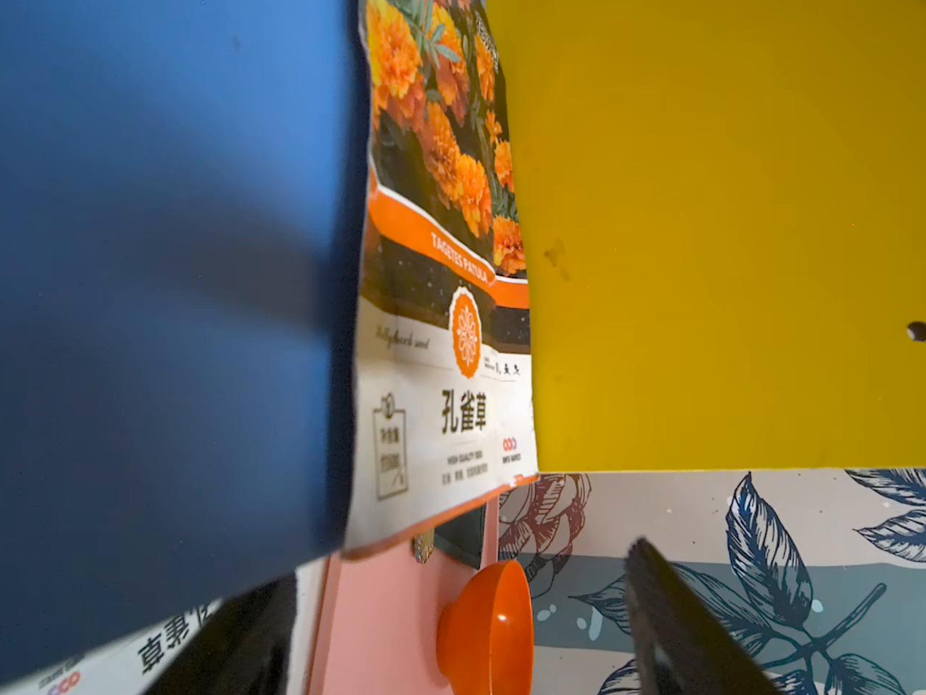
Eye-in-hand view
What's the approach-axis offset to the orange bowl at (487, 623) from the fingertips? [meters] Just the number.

0.150

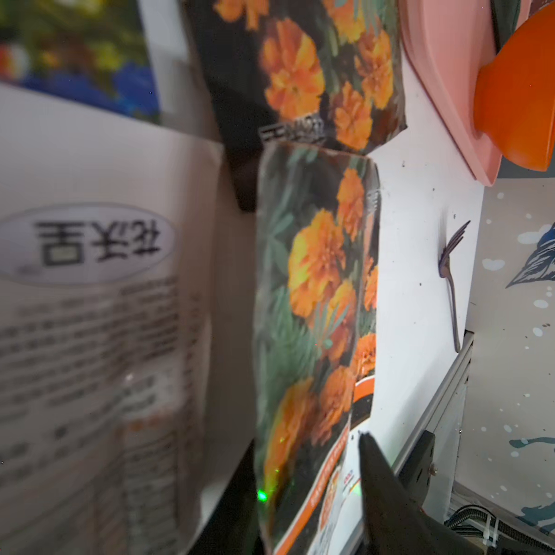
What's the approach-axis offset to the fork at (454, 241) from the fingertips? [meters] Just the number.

0.184

